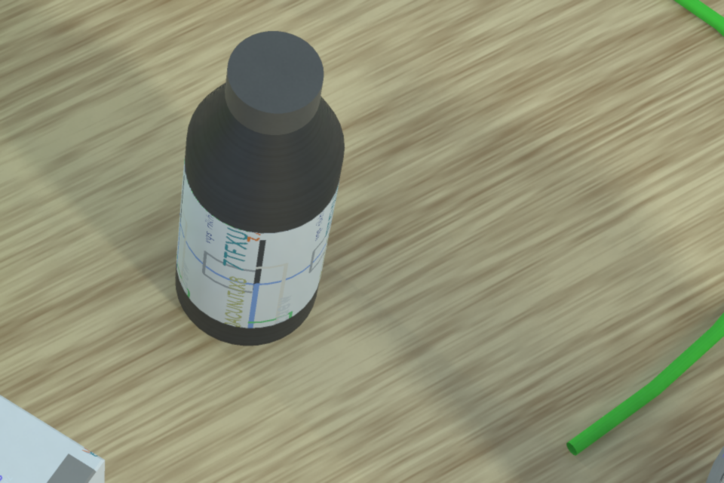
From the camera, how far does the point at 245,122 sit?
0.75 meters

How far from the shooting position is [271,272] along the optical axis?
2.647 ft

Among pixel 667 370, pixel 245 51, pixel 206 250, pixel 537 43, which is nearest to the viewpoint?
pixel 245 51

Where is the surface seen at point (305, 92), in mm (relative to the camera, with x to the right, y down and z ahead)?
(-18, -46, 741)

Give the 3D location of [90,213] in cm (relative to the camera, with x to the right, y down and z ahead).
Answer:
(-9.9, -1.0, 87.5)

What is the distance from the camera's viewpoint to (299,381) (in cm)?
85.2

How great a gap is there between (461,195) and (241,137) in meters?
0.16

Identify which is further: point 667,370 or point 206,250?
point 667,370

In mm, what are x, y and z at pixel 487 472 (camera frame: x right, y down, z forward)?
(44, 81, 844)

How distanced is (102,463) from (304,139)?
12.0 centimetres

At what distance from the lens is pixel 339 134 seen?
78.1cm

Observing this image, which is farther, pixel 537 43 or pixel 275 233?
pixel 537 43

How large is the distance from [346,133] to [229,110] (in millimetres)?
151

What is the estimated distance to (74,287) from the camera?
2.823 feet

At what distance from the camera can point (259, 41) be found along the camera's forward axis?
74.8 cm

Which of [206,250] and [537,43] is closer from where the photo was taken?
[206,250]

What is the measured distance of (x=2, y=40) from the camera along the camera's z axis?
0.91 m

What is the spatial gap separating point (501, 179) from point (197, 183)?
162 millimetres

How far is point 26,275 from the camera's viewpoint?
861mm

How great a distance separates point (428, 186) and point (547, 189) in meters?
0.04

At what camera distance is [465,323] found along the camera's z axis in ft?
2.85

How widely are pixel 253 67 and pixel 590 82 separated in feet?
0.72

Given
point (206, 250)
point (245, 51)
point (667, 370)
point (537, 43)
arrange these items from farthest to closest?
point (537, 43) > point (667, 370) > point (206, 250) > point (245, 51)
